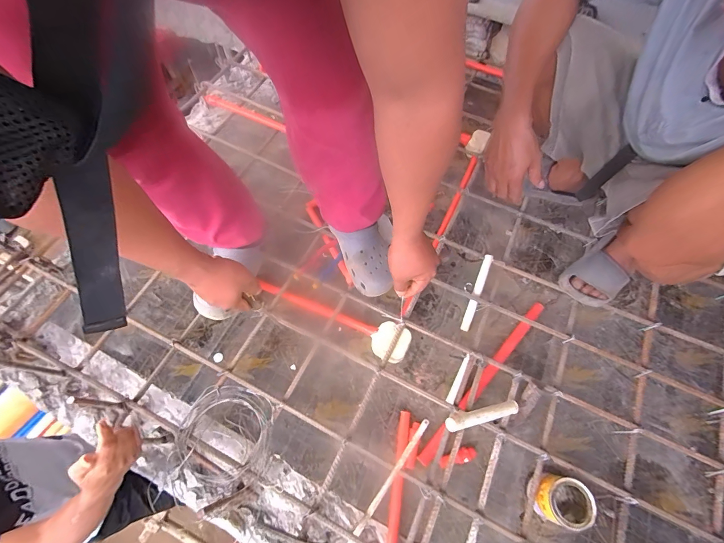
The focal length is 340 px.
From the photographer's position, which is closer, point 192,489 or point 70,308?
point 192,489

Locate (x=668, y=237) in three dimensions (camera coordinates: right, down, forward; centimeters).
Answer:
(35.7, -3.9, 39.8)

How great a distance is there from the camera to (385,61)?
29.6 cm

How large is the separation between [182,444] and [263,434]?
15.4cm

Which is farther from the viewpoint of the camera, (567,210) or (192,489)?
(567,210)

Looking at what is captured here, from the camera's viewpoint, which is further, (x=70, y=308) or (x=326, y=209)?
(x=70, y=308)

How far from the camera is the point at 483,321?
0.836 metres

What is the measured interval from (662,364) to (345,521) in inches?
33.46

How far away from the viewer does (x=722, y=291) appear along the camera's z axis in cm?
88.2

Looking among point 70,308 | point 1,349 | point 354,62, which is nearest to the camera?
point 354,62

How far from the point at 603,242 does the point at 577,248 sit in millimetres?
113

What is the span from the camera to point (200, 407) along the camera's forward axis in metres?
0.770

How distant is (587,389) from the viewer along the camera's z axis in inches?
31.91

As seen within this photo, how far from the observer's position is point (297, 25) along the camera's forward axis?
1.321 ft

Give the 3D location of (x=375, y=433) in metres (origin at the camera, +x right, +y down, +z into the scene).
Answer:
(0.031, 0.374, 0.788)

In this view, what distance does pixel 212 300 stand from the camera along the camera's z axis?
1.804 ft

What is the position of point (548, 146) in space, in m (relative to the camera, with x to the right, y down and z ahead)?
(0.394, -0.264, 0.722)

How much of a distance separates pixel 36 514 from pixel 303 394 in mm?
691

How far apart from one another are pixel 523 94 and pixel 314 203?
641 mm

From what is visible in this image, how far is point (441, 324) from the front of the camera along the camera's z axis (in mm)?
902

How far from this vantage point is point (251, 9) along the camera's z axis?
0.402m

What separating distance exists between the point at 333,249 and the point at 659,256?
0.677 m

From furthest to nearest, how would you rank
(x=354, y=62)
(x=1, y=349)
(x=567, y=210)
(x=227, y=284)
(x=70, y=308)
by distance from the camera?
(x=567, y=210)
(x=70, y=308)
(x=1, y=349)
(x=227, y=284)
(x=354, y=62)
